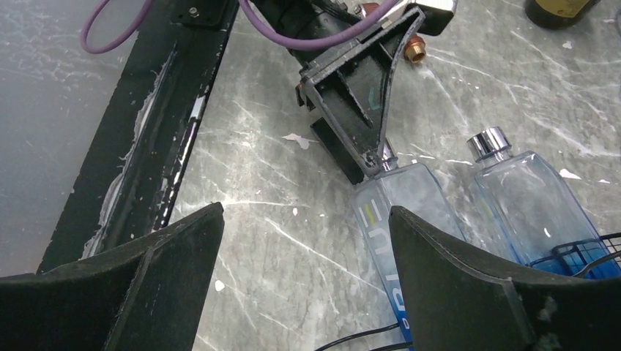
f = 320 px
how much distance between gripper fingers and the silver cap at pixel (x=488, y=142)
219 millimetres
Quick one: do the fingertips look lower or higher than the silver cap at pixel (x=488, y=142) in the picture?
Lower
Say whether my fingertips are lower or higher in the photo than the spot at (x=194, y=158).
Lower
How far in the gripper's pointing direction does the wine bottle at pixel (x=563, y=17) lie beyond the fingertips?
312 millimetres
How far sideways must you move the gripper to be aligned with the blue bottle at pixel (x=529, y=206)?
Right by 182 millimetres
